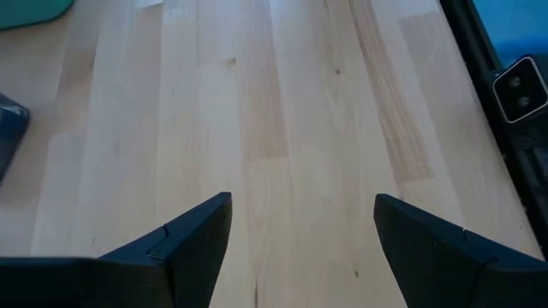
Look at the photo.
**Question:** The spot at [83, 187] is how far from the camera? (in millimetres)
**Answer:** 301 millimetres

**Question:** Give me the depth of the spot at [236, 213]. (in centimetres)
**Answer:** 27 centimetres

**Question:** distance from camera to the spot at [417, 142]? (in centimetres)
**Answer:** 26 centimetres

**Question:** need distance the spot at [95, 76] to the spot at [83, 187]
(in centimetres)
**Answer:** 15 centimetres

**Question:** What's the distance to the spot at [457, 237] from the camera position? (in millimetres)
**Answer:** 69 millimetres

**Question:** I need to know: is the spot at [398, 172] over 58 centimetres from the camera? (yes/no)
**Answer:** No

